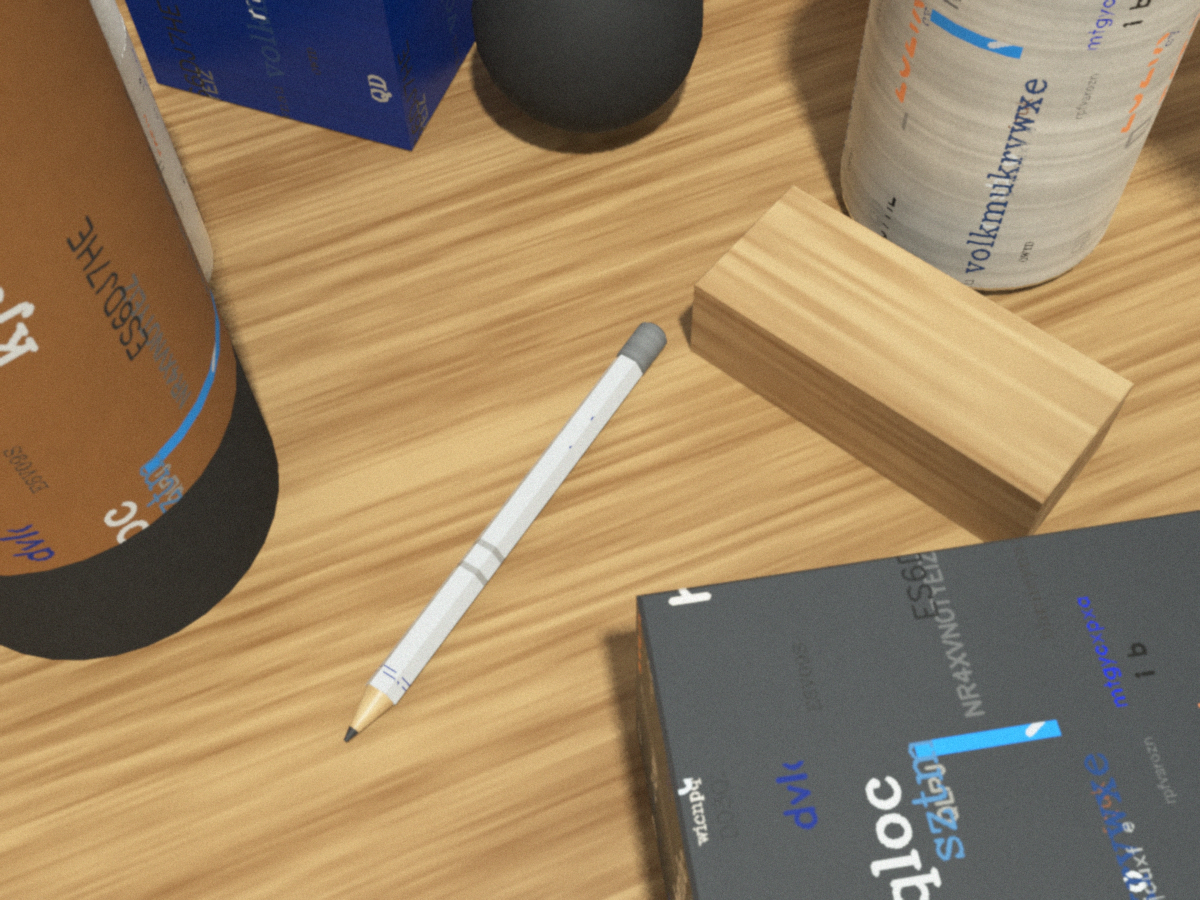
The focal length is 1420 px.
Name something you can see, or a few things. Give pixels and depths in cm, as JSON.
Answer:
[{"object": "pencil", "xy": [506, 528], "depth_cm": 29.9}]

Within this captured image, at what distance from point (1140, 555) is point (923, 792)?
56mm

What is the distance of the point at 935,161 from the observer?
11.98 inches

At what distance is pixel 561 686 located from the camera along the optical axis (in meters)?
0.288

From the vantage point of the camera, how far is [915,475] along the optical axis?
303 millimetres

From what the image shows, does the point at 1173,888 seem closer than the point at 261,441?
Yes

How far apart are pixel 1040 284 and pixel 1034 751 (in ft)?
0.506

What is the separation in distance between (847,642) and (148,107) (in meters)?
0.185

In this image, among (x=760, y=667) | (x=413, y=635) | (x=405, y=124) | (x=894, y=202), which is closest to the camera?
(x=760, y=667)

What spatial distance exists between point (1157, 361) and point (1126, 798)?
144 millimetres

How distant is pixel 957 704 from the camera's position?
8.64 inches

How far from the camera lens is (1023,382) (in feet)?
0.962

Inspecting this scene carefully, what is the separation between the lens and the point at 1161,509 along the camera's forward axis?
306mm

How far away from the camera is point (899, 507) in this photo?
308 mm

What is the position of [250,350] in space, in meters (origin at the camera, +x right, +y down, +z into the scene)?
(-0.082, -0.023, 0.333)

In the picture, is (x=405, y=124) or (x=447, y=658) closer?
(x=447, y=658)

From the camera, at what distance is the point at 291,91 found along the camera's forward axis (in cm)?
36.0

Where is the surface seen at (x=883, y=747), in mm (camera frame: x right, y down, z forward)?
(43, 45, 216)
